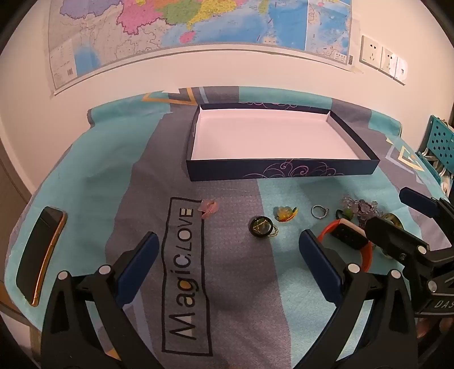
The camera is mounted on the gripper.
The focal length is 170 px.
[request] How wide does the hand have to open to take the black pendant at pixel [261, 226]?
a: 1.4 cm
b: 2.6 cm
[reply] b
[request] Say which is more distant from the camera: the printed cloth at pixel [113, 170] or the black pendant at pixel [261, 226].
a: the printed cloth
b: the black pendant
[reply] a
